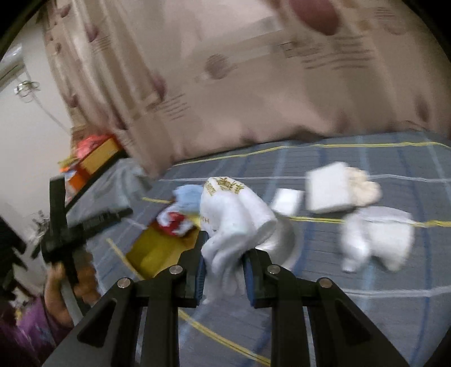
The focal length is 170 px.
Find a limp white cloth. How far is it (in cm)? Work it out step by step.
Position in the image: (237, 221)
Opposite edges: (209, 238), (270, 236)
Apparent size = sqrt((270 - 209)^2 + (238 - 236)^2) = 61 px
Real size ≈ 3.4 cm
Depth = focal length * real size / apparent size = 170 * 3.4 / 61 = 9.5 cm
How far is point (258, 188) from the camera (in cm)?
37.8
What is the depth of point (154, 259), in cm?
33.9
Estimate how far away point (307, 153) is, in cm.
38.1
